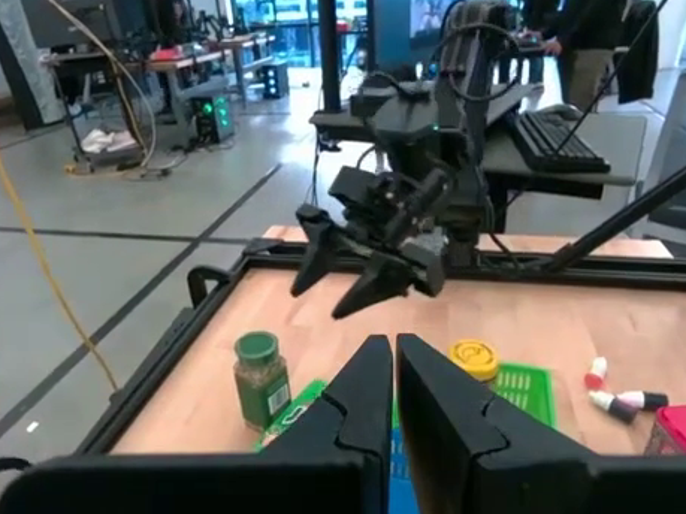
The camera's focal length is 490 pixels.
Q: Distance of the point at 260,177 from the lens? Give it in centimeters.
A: About 405.5 centimeters.
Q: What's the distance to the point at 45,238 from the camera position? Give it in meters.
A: 3.181 meters, roughly.
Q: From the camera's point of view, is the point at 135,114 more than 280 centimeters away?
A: Yes.
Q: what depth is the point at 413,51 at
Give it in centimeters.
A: Close to 124.3 centimeters.
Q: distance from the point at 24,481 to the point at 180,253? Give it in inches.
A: It's about 117.4 inches.
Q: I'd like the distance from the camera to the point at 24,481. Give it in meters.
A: I'd say 0.035 meters.
